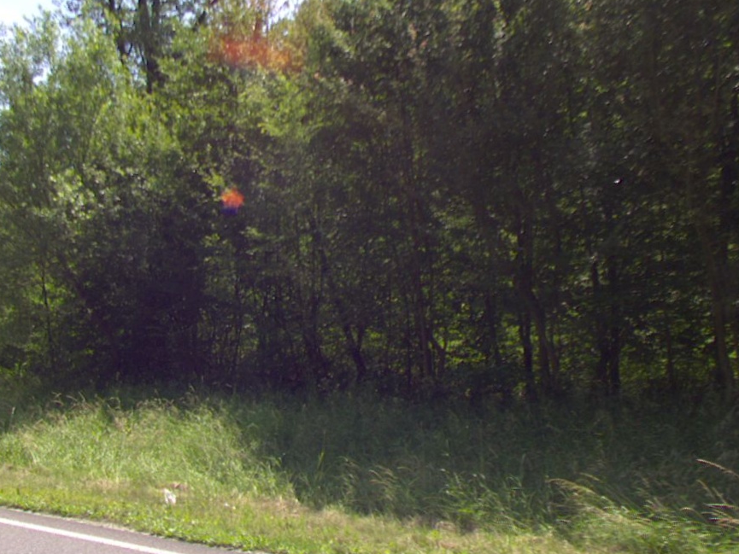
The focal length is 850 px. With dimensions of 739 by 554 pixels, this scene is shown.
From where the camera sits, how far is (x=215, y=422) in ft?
38.9

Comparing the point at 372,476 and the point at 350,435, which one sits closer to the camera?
the point at 372,476

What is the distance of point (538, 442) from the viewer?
10377mm

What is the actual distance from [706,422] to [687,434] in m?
1.43

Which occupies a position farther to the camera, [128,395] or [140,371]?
[140,371]

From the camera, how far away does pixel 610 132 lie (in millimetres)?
10631

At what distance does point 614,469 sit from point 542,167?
16.7 feet

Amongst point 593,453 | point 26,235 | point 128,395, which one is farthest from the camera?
point 26,235

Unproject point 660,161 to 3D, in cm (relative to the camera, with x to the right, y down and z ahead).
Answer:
(351, -136, 1164)

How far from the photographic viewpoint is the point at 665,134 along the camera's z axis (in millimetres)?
11998

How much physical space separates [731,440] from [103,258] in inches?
482

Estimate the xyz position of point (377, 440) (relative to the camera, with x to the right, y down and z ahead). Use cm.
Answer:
(8, 193, 1043)

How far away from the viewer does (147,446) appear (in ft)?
37.7

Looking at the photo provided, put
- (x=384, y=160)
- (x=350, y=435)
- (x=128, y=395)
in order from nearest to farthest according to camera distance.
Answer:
1. (x=350, y=435)
2. (x=384, y=160)
3. (x=128, y=395)

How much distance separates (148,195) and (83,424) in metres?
6.15

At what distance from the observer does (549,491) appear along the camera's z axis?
838 cm

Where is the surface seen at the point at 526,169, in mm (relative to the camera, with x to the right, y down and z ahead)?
(1893, -1292, 11413)

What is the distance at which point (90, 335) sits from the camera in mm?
18713

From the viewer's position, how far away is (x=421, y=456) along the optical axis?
1020cm

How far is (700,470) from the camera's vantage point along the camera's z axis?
9.06m

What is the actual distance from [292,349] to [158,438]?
14.3 ft

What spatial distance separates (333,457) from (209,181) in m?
7.16

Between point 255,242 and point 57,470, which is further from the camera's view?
point 255,242
